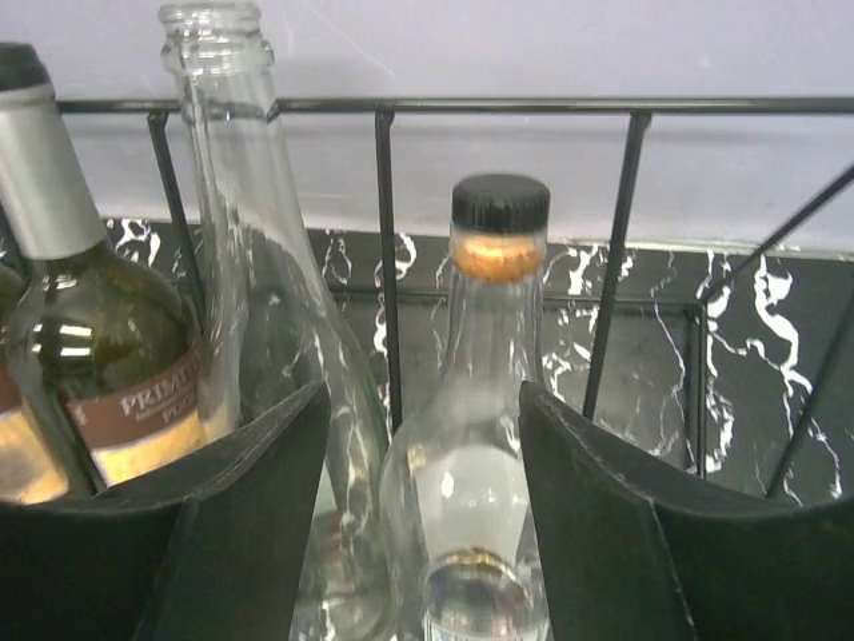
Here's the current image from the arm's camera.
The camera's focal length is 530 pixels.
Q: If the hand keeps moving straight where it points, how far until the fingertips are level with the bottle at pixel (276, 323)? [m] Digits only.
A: 0.042
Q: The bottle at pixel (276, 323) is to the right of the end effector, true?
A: no
